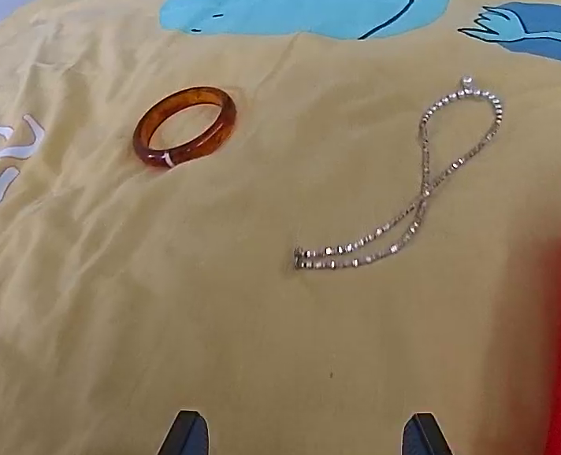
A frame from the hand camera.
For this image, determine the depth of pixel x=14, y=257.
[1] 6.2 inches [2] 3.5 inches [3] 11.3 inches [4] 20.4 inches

3

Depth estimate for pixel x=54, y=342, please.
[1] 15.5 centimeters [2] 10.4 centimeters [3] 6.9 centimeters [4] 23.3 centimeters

4

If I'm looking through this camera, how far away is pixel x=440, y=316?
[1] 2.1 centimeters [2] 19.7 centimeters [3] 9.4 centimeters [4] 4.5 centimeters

2

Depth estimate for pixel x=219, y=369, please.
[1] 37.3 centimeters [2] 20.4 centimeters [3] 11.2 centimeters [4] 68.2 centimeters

2

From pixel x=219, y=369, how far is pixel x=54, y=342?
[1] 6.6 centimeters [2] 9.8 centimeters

2

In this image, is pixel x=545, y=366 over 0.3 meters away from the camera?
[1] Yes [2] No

2

